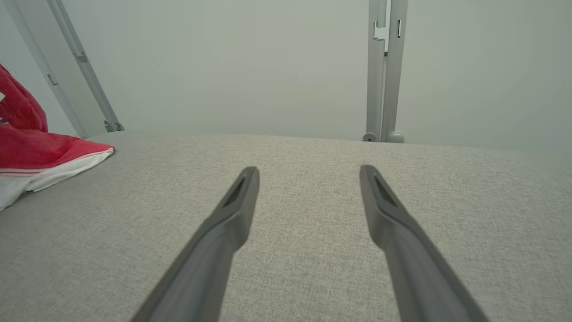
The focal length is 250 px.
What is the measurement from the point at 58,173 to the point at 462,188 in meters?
0.543

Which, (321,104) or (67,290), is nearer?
(67,290)

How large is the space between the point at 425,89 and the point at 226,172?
496 mm

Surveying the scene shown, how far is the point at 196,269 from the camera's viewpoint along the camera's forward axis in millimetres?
65

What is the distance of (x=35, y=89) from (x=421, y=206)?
1.115m

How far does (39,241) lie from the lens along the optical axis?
0.271 m

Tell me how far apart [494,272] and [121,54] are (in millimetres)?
1056

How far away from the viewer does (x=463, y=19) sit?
458 millimetres

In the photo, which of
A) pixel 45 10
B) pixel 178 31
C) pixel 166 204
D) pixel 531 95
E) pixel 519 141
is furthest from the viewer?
pixel 45 10

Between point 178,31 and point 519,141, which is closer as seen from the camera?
point 519,141

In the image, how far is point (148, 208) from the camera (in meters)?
0.288

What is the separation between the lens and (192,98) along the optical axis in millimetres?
821

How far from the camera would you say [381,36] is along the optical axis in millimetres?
534

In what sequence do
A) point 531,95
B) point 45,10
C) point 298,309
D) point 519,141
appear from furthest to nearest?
1. point 45,10
2. point 519,141
3. point 531,95
4. point 298,309

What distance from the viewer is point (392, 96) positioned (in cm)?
59.6

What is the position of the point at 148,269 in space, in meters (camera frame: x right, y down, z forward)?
(-0.118, 0.093, 0.219)

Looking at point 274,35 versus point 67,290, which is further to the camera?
point 274,35

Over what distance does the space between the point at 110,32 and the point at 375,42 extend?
0.820 meters

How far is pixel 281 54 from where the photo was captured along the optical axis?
0.634 m

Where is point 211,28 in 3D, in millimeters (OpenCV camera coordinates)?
(-201, -357, 667)

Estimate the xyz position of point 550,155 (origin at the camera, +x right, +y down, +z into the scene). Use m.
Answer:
(0.336, -0.006, 0.288)

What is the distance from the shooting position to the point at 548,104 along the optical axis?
0.472m

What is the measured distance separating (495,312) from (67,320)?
0.306 m
